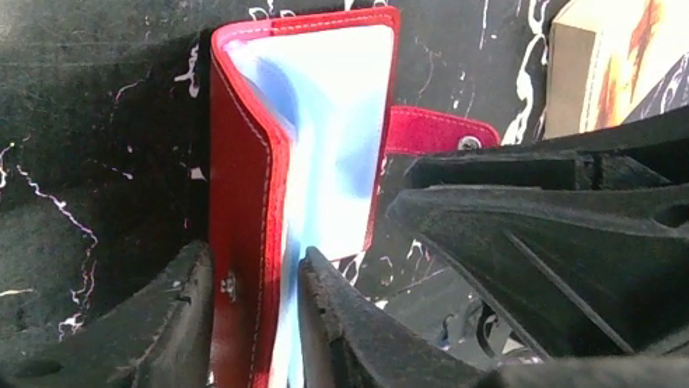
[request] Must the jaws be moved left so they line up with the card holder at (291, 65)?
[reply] no
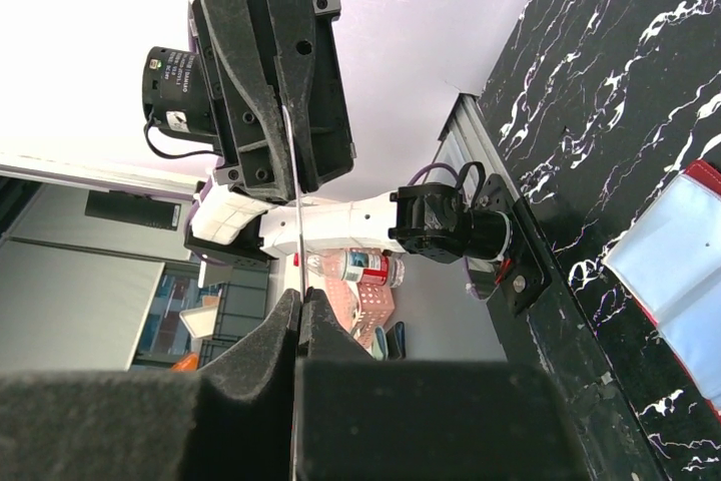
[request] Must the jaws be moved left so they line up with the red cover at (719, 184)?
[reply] no
